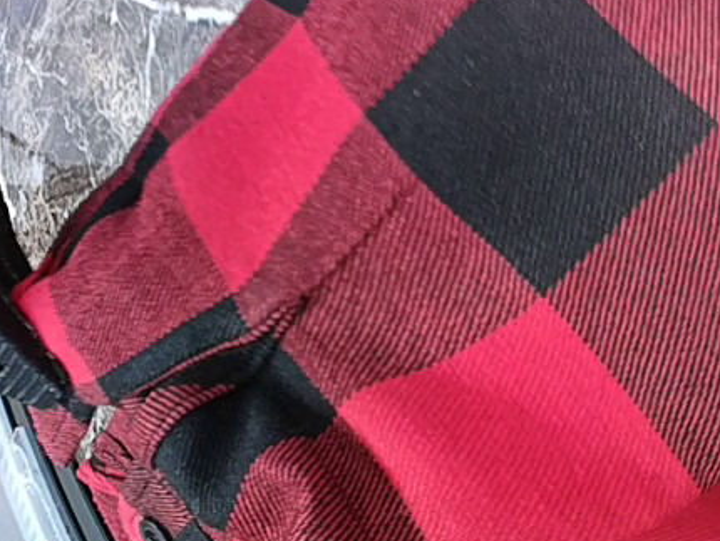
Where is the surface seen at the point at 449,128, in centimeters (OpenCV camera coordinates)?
(1.5, -2.3, 9.0)

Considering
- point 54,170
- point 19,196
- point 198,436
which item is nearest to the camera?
point 198,436

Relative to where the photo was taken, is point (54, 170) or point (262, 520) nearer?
point (262, 520)

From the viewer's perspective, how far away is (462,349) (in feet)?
0.289

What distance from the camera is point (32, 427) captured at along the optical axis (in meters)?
0.278

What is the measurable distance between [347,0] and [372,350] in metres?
0.062

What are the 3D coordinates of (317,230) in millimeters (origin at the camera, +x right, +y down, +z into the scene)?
(-7, -7, 95)

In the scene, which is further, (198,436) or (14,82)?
(14,82)

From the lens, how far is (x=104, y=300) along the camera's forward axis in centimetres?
10.4

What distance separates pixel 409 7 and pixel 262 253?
5.0 cm

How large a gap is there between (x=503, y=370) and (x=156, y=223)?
0.068 metres

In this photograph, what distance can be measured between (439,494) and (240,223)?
0.056 metres

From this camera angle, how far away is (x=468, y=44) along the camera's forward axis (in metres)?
0.089

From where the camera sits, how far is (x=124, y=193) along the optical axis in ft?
0.368

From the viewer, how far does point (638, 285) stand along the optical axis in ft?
0.255

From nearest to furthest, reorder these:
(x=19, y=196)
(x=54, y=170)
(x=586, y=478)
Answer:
(x=586, y=478) → (x=54, y=170) → (x=19, y=196)

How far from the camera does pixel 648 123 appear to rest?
0.252 feet

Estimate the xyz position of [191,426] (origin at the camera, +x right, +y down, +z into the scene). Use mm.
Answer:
(-31, 29, 100)

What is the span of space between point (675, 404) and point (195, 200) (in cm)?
8.8

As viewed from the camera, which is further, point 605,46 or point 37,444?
point 37,444

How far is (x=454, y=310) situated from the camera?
0.089 metres

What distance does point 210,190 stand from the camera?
102 millimetres

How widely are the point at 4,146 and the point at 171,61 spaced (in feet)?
0.675
